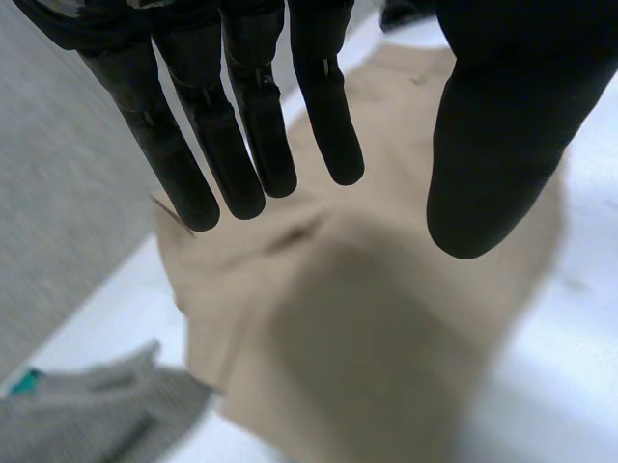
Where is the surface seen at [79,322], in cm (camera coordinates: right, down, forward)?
(-38.0, 14.5, 62.1)

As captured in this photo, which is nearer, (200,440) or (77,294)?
(200,440)

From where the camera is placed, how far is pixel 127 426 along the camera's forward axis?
0.919 ft

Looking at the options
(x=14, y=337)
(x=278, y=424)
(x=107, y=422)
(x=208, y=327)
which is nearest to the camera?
(x=278, y=424)

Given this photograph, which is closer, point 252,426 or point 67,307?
point 252,426

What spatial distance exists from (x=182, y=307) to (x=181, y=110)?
449 millimetres

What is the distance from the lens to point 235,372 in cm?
29.1

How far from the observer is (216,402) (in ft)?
0.930

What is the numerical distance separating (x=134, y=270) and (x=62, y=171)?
20.4 centimetres

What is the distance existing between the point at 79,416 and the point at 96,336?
0.269 metres

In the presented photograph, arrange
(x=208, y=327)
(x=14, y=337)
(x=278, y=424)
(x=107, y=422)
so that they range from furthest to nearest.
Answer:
(x=14, y=337) > (x=208, y=327) > (x=107, y=422) > (x=278, y=424)

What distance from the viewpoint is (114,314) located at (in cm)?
55.2

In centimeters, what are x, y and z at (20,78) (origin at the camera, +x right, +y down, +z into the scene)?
(-44.4, -24.0, 57.7)

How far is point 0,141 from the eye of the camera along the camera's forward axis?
57.4 cm

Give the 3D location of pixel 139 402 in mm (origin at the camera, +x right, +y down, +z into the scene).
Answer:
(-140, 138, 309)

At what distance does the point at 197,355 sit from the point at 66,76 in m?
0.542

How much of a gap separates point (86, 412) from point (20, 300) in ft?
1.413

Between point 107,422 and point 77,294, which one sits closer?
point 107,422

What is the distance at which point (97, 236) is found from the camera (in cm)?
66.6

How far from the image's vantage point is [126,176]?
2.234 ft

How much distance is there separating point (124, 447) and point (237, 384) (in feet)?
0.295

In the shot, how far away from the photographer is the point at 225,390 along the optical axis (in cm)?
28.7

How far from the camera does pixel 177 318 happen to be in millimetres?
410
